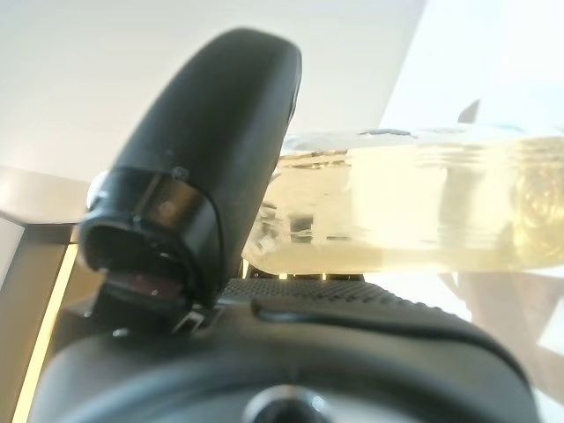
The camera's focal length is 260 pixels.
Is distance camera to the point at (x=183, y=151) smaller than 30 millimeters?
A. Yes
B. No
B. No
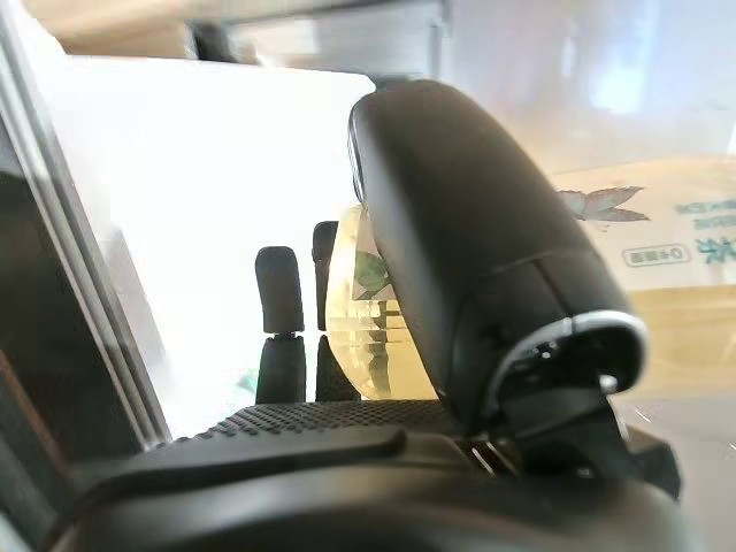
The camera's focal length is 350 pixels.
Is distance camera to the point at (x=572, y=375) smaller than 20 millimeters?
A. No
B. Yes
A. No
